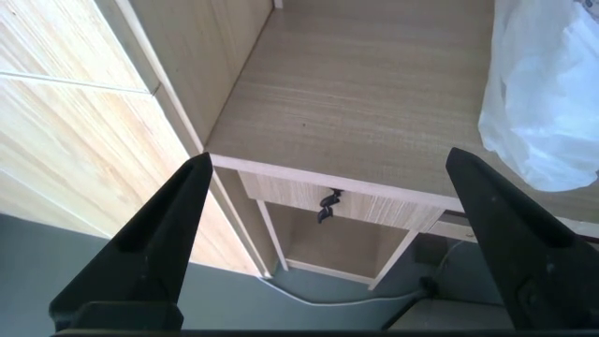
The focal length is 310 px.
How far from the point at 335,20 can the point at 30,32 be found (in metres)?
0.396

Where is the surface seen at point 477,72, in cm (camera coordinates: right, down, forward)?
(25.4, -14.4, 43.4)

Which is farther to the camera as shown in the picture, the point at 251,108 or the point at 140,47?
the point at 251,108

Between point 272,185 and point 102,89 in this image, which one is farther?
point 272,185

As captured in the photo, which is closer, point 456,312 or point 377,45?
point 377,45

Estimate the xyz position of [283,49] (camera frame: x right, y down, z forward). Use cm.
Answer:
(-2.5, -19.1, 47.0)

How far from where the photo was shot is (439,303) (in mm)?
904

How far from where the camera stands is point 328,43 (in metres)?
0.468

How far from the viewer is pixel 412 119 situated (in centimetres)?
39.3

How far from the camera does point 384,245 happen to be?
767mm

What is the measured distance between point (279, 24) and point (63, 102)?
1.083 ft

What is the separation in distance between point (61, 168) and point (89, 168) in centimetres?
6.9

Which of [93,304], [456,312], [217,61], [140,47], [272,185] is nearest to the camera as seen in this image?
[93,304]

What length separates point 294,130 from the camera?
38.8 centimetres

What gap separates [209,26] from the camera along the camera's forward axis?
33.6cm

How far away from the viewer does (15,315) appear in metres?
0.936

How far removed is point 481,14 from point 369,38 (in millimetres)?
211

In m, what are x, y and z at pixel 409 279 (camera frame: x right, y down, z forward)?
(0.339, 0.327, 0.943)

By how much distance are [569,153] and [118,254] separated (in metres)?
0.371

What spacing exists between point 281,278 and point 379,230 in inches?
13.44

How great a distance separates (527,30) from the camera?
32.1 cm

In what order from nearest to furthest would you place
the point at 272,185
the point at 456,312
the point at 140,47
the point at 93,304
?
the point at 93,304 < the point at 140,47 < the point at 272,185 < the point at 456,312

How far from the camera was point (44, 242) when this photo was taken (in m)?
1.052
